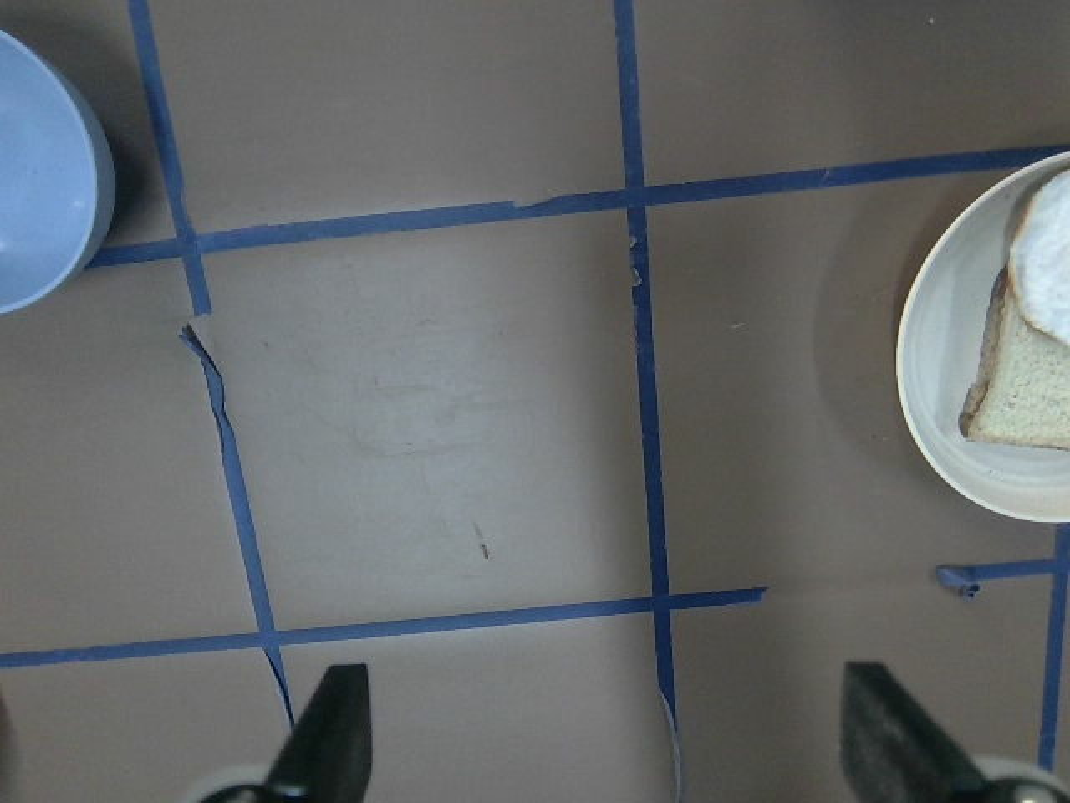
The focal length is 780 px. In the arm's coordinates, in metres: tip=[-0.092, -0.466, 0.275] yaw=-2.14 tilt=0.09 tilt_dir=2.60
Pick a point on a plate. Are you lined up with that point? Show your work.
Plate: at (1020, 480)
Where the gripper would land: (562, 403)
Error right in the image ~ 0.258 m
Error up in the image ~ -0.050 m
Image right, in the arm's axes = (cos(yaw), sin(yaw)) = (cos(-2.14), sin(-2.14)) = (-0.539, -0.842)
Image up, in the arm's axes = (-sin(yaw), cos(yaw)) = (0.842, -0.539)
Move = error right * image right + error up * image up = 0.258 * (-0.539, -0.842) + (-0.050) * (0.842, -0.539) = (-0.181, -0.190) m
Goal = tip + move = (-0.092, -0.466) + (-0.181, -0.190) = (-0.273, -0.656) m
Length of the move = sqrt((-0.181)**2 + (-0.190)**2) = 0.262 m
Lined up (within 0.02 m)? 0.262 >= 0.02, so no
